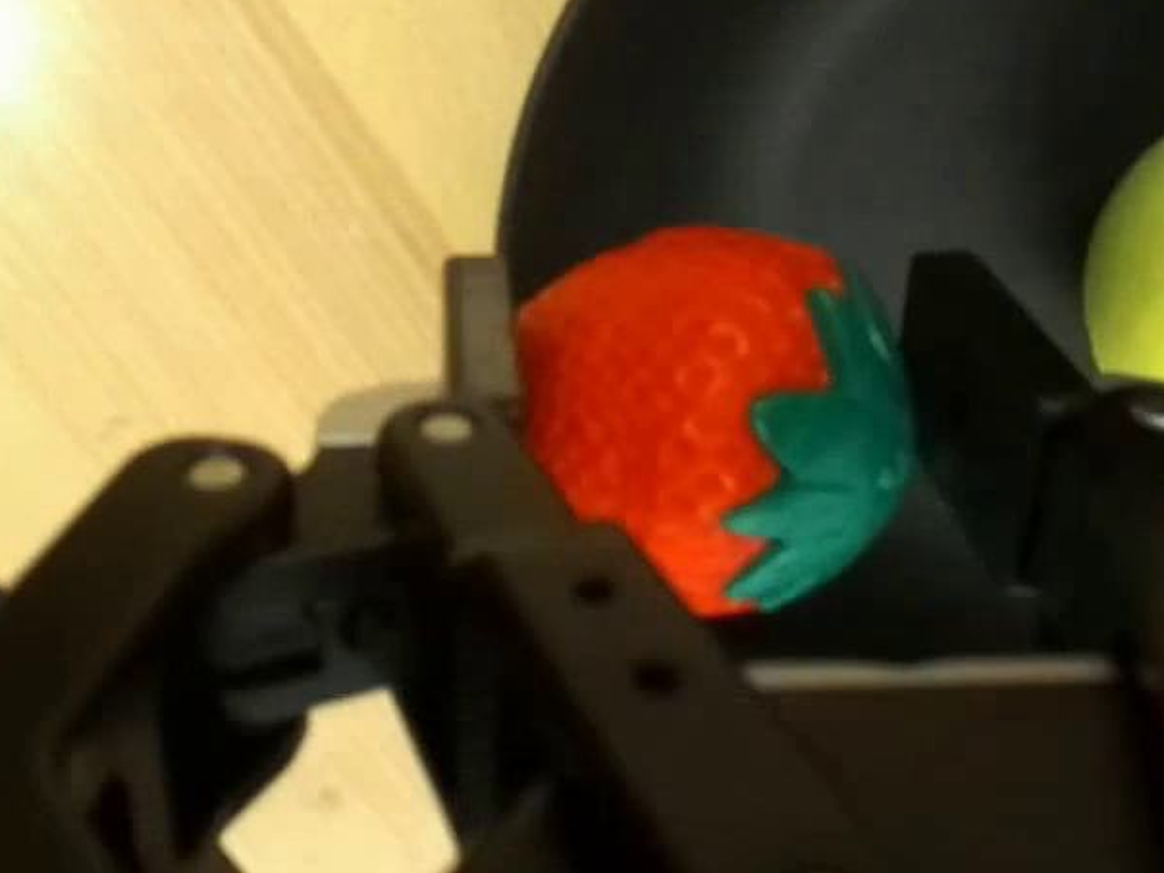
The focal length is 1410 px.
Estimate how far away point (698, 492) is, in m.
0.142
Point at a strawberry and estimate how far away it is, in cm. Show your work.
Pixel: (712, 374)
Edges: (611, 251), (843, 566)
Size in the image = √((843 - 611)² + (566 - 251)²) = 391 px
Physical size ≈ 4.2 cm
Depth = focal length · physical size / size in the image = 1410 · 4.2 / 391 = 15.1 cm
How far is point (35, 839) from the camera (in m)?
0.078
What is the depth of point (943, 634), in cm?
23.7
